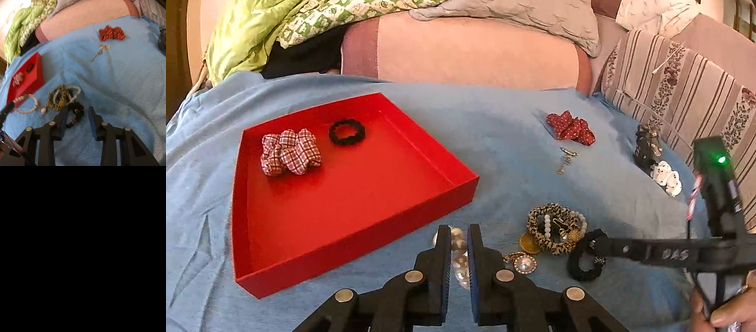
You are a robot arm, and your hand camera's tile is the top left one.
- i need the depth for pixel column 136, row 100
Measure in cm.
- 11.2 cm
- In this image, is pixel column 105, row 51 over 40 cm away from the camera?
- no
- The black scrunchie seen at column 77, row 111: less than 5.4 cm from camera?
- no
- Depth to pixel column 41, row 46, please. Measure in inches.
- 18.5 in
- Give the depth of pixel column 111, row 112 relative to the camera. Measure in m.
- 0.119 m
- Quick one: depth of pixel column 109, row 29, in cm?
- 20.4 cm
